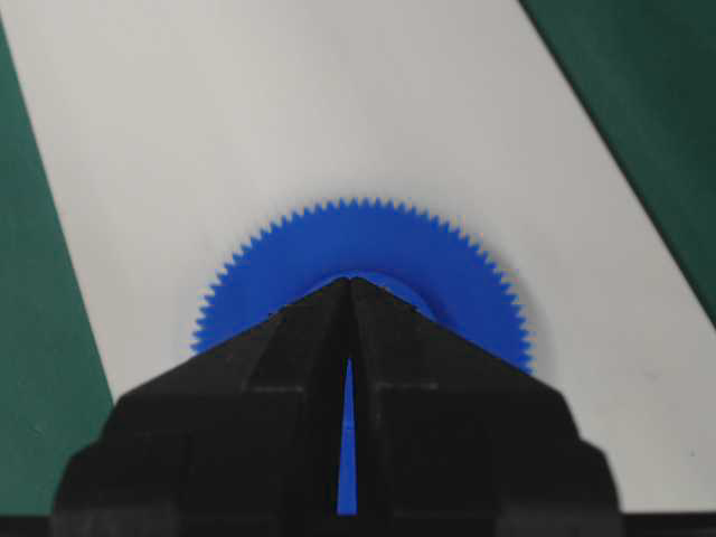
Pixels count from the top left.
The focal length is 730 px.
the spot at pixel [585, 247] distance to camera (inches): 11.5
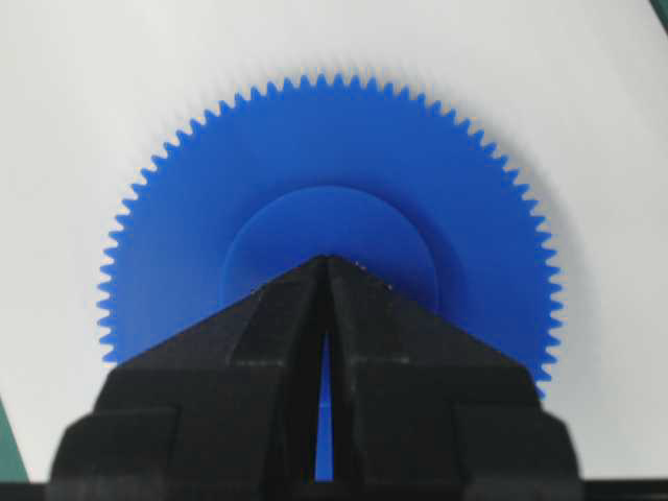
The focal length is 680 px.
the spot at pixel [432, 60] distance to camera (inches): 7.9
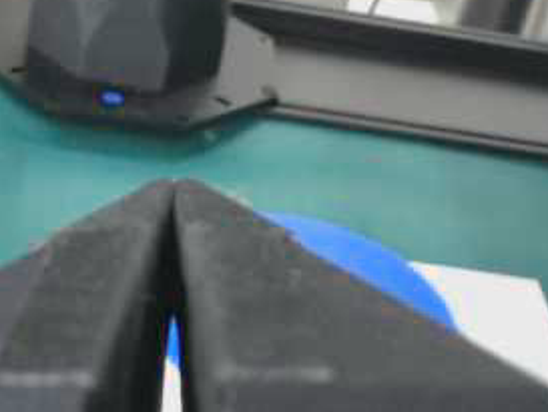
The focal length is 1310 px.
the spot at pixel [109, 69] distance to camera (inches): 25.3
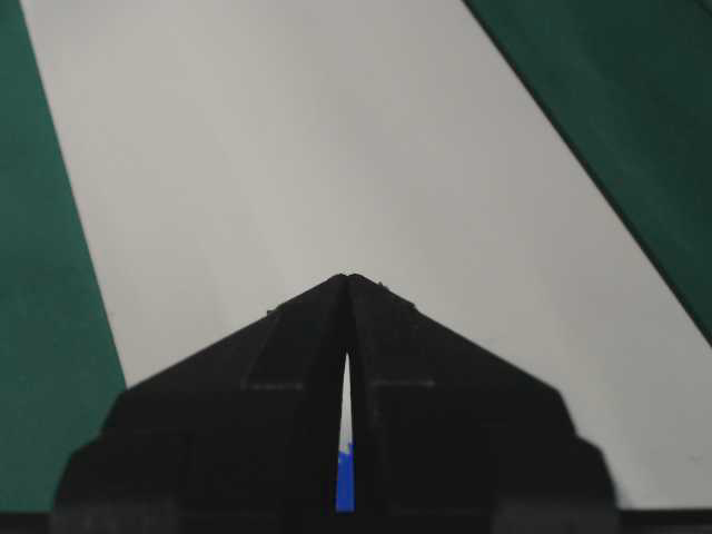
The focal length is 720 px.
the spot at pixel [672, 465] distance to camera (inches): 10.5
